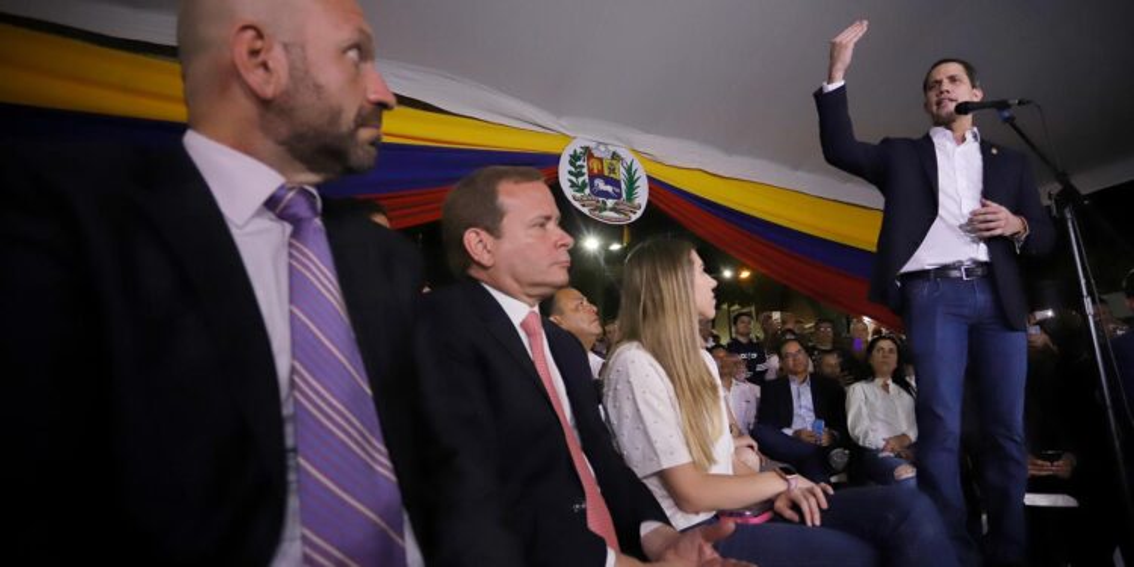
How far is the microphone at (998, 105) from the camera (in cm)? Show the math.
Edges: (954, 109), (1032, 101)
Actual span across the line of sight ≈ 26.1 cm
Span in the image = √((1032 - 954)² + (109 - 101)²) = 78 px
Focal length ≈ 600 px
Distance = focal length × actual span / span in the image = 600 × 26.1 / 78 = 200.8 cm
